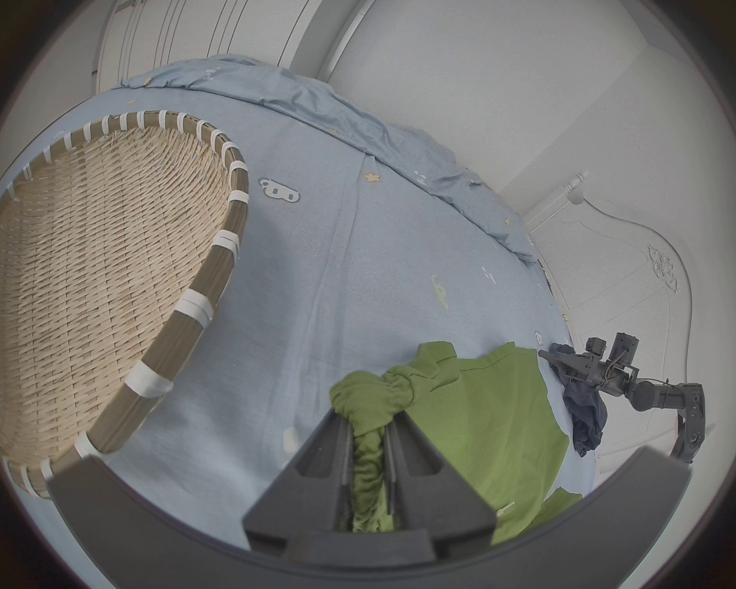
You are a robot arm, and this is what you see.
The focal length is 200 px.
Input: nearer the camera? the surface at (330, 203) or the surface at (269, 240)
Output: The surface at (269, 240).
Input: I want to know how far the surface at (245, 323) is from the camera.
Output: 12.2 centimetres.
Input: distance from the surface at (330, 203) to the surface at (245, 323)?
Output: 17.8 centimetres.
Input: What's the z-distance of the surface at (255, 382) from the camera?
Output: 10.8 centimetres.
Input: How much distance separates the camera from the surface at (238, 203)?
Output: 7.7 centimetres.
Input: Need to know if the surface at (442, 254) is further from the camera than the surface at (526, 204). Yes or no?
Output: No.
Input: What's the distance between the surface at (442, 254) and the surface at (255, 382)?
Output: 30.5 centimetres.
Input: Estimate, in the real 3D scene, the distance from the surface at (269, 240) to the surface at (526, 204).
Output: 166.9 centimetres.
